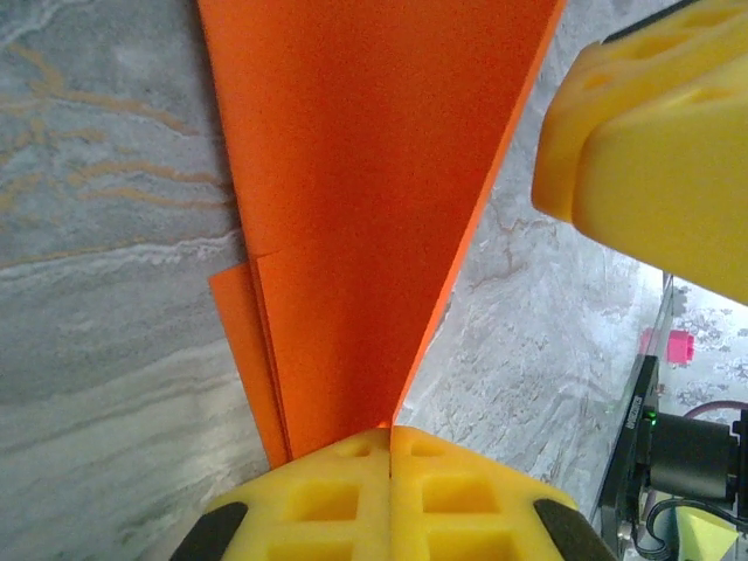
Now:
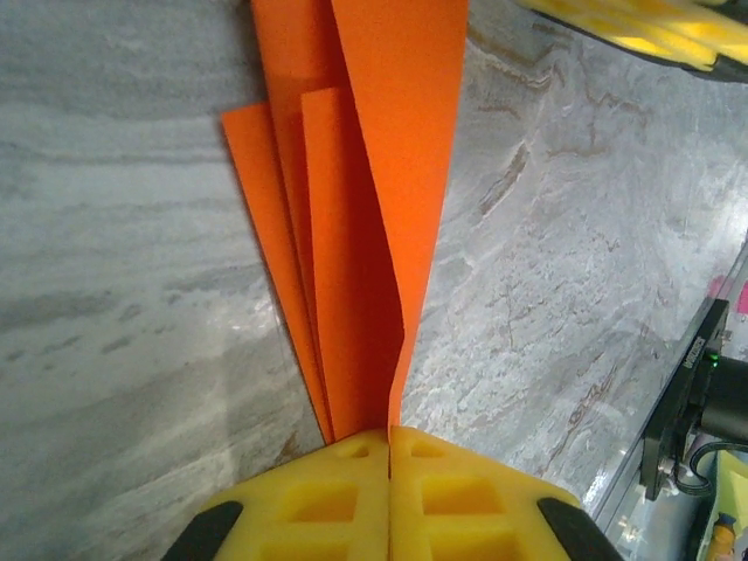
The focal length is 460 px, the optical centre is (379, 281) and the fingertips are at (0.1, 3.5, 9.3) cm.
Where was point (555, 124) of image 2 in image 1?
[474, 260]
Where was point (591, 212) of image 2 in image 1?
[518, 322]
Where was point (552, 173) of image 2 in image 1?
[477, 302]
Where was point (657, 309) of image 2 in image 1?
[592, 384]
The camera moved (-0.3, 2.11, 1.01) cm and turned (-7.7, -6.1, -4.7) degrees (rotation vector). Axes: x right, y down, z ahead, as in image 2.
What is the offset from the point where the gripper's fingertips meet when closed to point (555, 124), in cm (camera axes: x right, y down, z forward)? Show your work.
Match in image 1: (474, 260)
Lens distortion: small
With the camera's turn undone = (474, 260) rotated by (7.7, 6.1, 4.7) degrees = (532, 206)
Parallax in y = 206 - 124 = 82 px
Pixels from centre = 206 - 281 = -75 px
Depth = (focal length * move down - pixels from centre * move ahead) / parallax = (460 * 2.11 - (-75) * 1.01) / 82 = (970.6 - (-75.75)) / 82 = 1046.35 / 82 = 12.8 cm
Right of the camera = (x - centre x) * depth / focal length = (555 - 379) * 12.8 / 460 = 4.9 cm
Down from the camera = (y - centre y) * depth / focal length = (124 - 281) * 12.8 / 460 = -4.4 cm
From the fingertips = (right, down, depth) - fingertips = (4.9, -4.4, 12.8) - (0.1, 3.5, 9.3) = (4.8, -7.9, 3.5) cm
Would the fingertips close on that exact spot? no
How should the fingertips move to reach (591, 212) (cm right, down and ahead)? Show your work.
Match in image 1: (518, 322)
Lens distortion: small
With the camera's turn undone = (518, 322) rotated by (7.7, 6.1, 4.7) degrees = (571, 274)
Parallax in y = 274 - 212 = 62 px
Pixels from centre = 274 - 281 = -7 px
Depth = (focal length * move down - pixels from centre * move ahead) / parallax = (460 * 2.11 - (-7) * 1.01) / 62 = (970.6 - (-7.07)) / 62 = 977.67 / 62 = 15.8 cm
Right of the camera = (x - centre x) * depth / focal length = (591 - 379) * 15.8 / 460 = 7.3 cm
Down from the camera = (y - centre y) * depth / focal length = (212 - 281) * 15.8 / 460 = -2.4 cm
From the fingertips = (right, down, depth) - fingertips = (7.3, -2.4, 15.8) - (0.1, 3.5, 9.3) = (7.2, -5.9, 6.5) cm
Would the fingertips close on that exact spot? no
